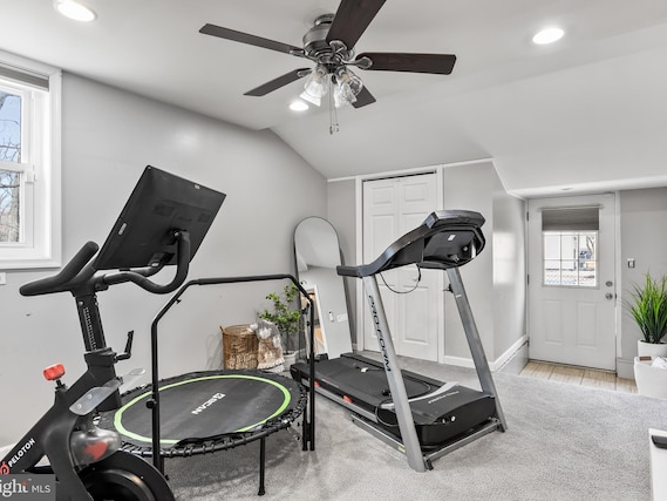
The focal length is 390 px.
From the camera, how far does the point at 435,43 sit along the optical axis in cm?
233

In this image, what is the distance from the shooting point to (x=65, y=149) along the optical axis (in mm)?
2785

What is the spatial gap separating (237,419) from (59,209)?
1867 millimetres

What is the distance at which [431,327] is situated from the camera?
4.35m

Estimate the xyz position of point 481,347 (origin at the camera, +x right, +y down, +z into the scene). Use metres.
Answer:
(1.03, 0.68, 2.71)

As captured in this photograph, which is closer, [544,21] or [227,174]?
[544,21]

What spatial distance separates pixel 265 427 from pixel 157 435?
23.5 inches

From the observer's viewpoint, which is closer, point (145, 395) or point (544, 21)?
point (544, 21)

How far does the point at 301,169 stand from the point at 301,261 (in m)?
1.13

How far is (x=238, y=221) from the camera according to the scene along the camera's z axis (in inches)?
157

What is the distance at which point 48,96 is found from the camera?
2725mm

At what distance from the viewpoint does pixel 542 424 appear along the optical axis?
8.82 ft

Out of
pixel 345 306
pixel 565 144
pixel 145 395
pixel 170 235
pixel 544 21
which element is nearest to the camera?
pixel 170 235

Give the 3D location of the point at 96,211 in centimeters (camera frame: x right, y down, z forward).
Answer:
(-173, -28, 297)

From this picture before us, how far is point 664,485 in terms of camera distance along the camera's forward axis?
1.18m

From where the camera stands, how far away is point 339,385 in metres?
3.07

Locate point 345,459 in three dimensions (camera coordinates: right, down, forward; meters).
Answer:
(0.07, 1.23, 2.32)

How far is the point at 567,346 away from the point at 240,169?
15.4ft

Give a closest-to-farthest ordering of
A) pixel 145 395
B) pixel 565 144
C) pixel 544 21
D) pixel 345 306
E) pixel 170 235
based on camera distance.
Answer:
pixel 170 235, pixel 544 21, pixel 145 395, pixel 565 144, pixel 345 306

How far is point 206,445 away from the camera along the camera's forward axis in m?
1.96

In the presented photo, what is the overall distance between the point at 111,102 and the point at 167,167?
60 cm

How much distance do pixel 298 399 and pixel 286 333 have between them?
190 cm

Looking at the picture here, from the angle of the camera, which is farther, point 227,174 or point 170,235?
point 227,174
